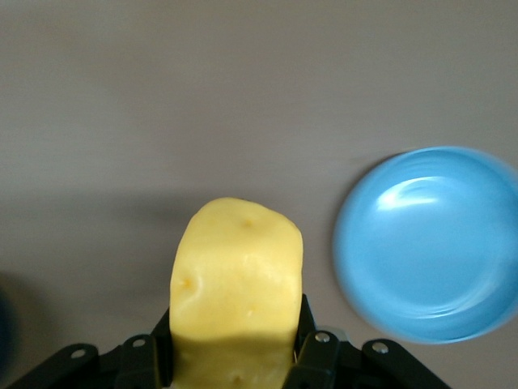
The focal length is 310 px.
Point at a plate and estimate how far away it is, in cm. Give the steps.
Location: (425, 241)
Opposite edges: (425, 148), (425, 342)
Size in pixels = 342 - 148 = 194 px
Real size ≈ 19.3 cm
Depth = focal length · real size / size in pixels = 310 · 19.3 / 194 = 30.8 cm
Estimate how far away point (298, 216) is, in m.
0.330
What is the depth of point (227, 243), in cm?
12.2
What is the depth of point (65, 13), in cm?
33.4
